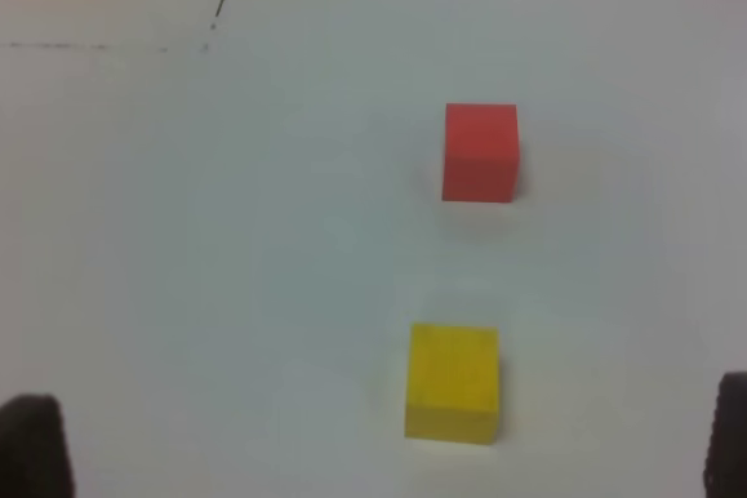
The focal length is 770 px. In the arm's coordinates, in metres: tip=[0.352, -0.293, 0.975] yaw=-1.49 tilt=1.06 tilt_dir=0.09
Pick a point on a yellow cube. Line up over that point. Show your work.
Yellow cube: pixel (453, 383)
Going straight down, the gripper lands: below the picture
Error right in the picture ≈ 0.037 m
Error up in the picture ≈ 0.110 m
Picture right, in the arm's axes = (cos(yaw), sin(yaw)) = (cos(-1.49), sin(-1.49)) = (0.081, -0.997)
Picture up, in the arm's axes = (-sin(yaw), cos(yaw)) = (0.997, 0.081)
Move = error right · picture right + error up · picture up = 0.037 · (0.081, -0.997) + 0.110 · (0.997, 0.081) = (0.113, -0.028) m
Goal = tip + move = (0.352, -0.293) + (0.113, -0.028) = (0.465, -0.321) m
Distance to move = √(0.113² + (-0.028)²) = 0.116 m
Already lined up (within 0.02 m)? 0.116 ≥ 0.02, so no
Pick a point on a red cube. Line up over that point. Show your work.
Red cube: pixel (480, 151)
Going straight down, the gripper lands: below the picture
Error right in the picture ≈ 0.064 m
Error up in the picture ≈ 0.249 m
Picture right, in the arm's axes = (cos(yaw), sin(yaw)) = (cos(-1.49), sin(-1.49)) = (0.081, -0.997)
Picture up, in the arm's axes = (-sin(yaw), cos(yaw)) = (0.997, 0.081)
Move = error right · picture right + error up · picture up = 0.064 · (0.081, -0.997) + 0.249 · (0.997, 0.081) = (0.253, -0.044) m
Goal = tip + move = (0.352, -0.293) + (0.253, -0.044) = (0.605, -0.337) m
Distance to move = √(0.253² + (-0.044)²) = 0.257 m
Already lined up (within 0.02 m)? 0.257 ≥ 0.02, so no
